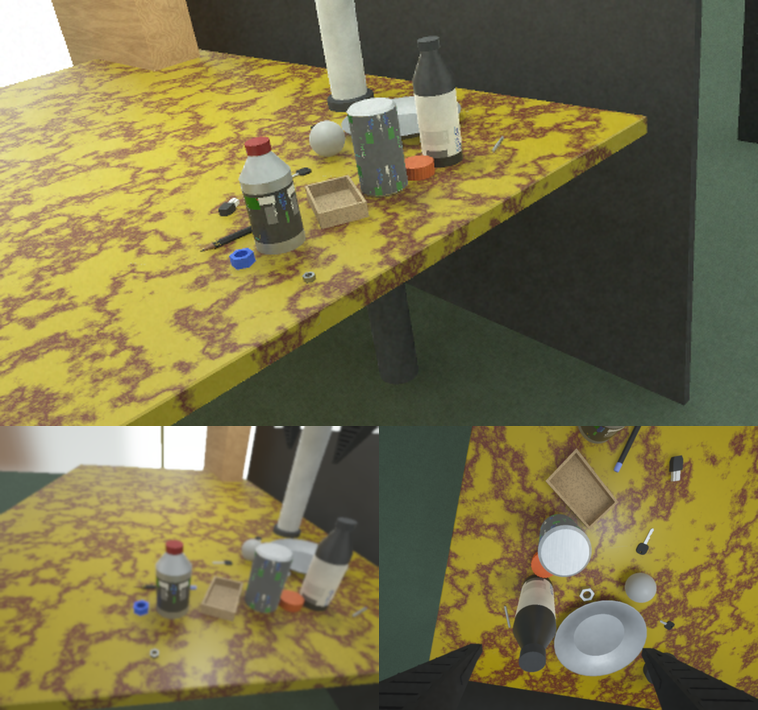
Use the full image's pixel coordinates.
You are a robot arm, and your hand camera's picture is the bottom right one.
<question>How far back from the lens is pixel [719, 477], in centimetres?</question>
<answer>Close to 34.5 cm.</answer>
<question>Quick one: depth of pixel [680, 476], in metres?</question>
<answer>The camera is 0.337 m from pixel [680, 476].</answer>
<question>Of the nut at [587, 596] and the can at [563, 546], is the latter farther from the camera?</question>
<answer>No.</answer>
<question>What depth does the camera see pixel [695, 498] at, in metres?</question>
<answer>I'd estimate 0.354 m.</answer>
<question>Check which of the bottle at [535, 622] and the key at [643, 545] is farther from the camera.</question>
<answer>The key is the farther one.</answer>
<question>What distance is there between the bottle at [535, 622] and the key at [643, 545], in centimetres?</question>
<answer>Close to 24.9 cm.</answer>
